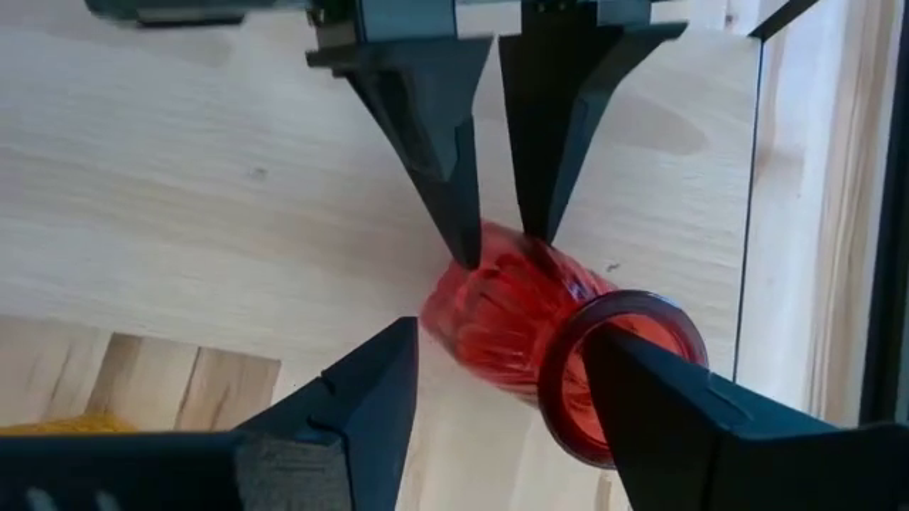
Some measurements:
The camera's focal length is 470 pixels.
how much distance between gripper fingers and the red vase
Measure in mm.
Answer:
35 mm
